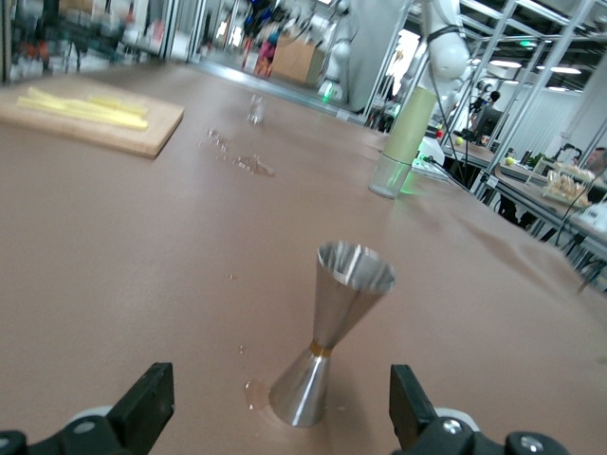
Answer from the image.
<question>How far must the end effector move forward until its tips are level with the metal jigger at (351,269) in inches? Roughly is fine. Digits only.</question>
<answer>2</answer>
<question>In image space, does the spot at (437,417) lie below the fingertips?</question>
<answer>yes</answer>
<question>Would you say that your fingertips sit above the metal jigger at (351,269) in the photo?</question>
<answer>no</answer>
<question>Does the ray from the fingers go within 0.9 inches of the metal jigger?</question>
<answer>no</answer>
